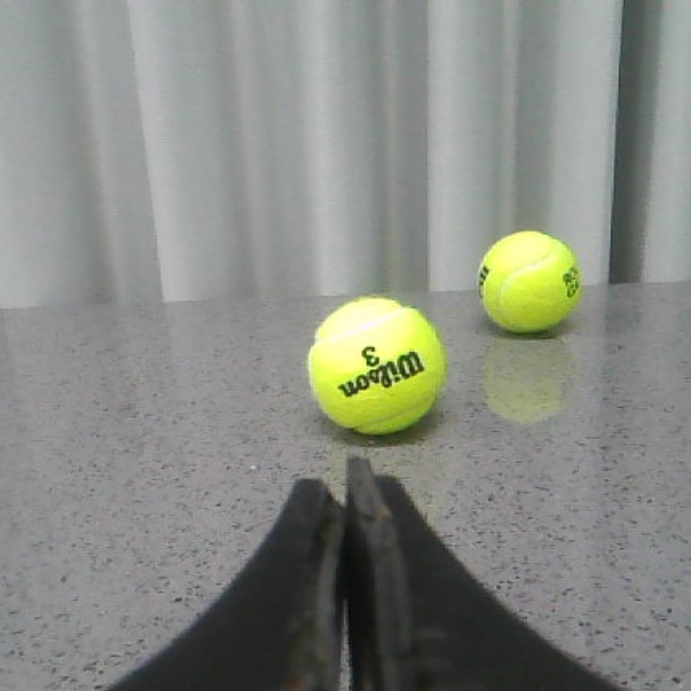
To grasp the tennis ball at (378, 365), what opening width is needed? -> Roughly 2.5 inches.
